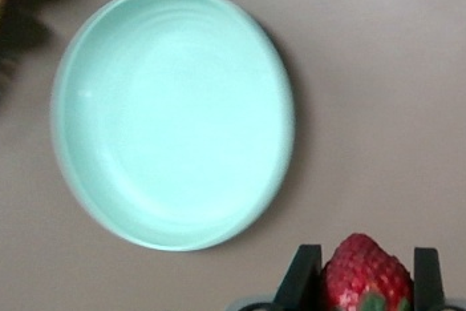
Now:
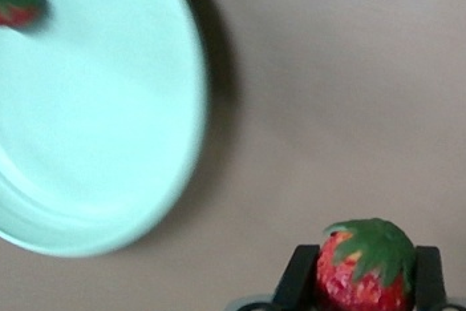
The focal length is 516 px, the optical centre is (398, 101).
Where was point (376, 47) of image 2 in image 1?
[414, 94]
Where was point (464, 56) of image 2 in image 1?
out of view
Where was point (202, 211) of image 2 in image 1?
[280, 218]
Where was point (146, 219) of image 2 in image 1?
[242, 223]
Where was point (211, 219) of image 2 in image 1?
[287, 224]
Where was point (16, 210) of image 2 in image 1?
[135, 219]
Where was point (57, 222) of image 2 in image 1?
[168, 228]
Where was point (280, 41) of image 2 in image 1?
[343, 90]
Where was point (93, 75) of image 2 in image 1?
[197, 115]
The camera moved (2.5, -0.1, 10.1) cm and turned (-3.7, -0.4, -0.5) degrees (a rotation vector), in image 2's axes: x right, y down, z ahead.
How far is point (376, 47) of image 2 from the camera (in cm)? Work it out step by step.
Same point in image 1: (414, 94)
Lens distortion: small
With the camera's turn undone = (414, 94) rotated by (3.7, 0.4, 0.5) degrees = (418, 61)
Shift in x = 418 - 376 = 42 px
Pixels from centre = 418 - 398 = 20 px
Depth = (focal length * move right - pixels from centre * move ahead) / shift = (516 * 2.5 - 20 * 10.1) / 42 = (1290 - 202) / 42 = 1088 / 42 = 25.9 cm
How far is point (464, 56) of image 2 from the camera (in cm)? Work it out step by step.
Same point in image 1: out of view, so can't triangulate
Estimated depth: about 25.7 cm
